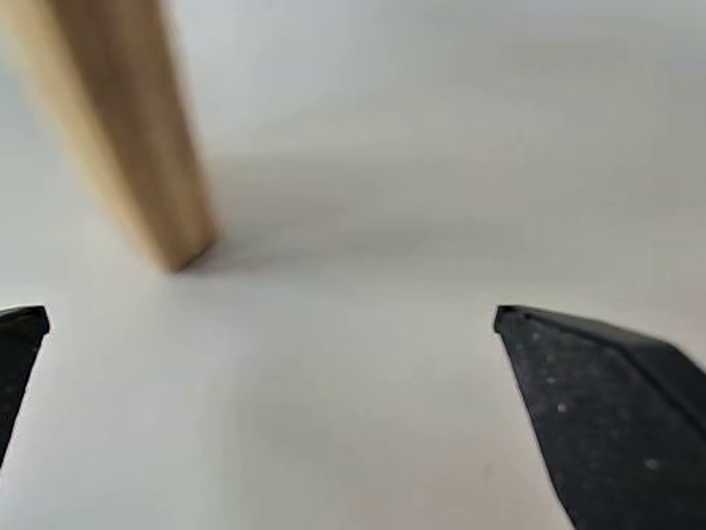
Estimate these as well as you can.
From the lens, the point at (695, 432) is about 0.06 m away.
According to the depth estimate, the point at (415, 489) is 0.11 m from the camera.
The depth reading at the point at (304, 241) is 0.14 m.
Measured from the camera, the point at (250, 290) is 0.13 m away.
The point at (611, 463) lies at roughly 0.07 m from the camera.
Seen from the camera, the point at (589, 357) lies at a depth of 0.08 m.
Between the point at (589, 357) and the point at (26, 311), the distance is 0.10 m.
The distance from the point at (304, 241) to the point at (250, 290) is 0.02 m.
